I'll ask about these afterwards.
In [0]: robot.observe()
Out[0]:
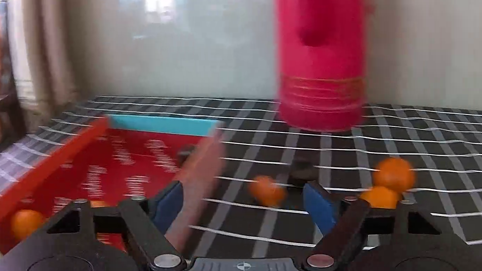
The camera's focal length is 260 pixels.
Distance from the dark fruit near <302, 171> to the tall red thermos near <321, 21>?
Measured point to point, the tall red thermos near <321, 21> and the dark fruit near <302, 171> are 184 mm apart.
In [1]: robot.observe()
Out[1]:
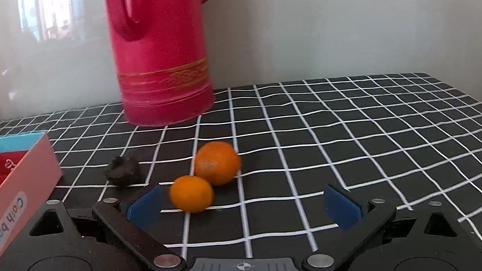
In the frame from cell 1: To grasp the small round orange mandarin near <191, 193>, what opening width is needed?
To fit around the small round orange mandarin near <191, 193>, the fingers should spread 36 mm.
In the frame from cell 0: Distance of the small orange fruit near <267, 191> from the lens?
The small orange fruit near <267, 191> has a depth from the camera of 230 mm.
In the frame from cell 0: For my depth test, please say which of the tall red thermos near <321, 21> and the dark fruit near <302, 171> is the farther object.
Checking the tall red thermos near <321, 21> against the dark fruit near <302, 171>, the farther from the camera turns out to be the tall red thermos.
